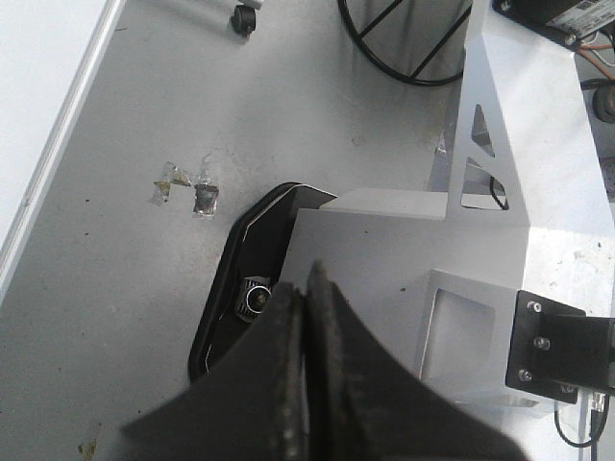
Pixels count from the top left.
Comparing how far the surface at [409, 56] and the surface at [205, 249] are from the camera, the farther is the surface at [409, 56].
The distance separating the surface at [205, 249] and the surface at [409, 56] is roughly 761 millimeters.
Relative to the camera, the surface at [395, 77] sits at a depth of 1256 millimeters.
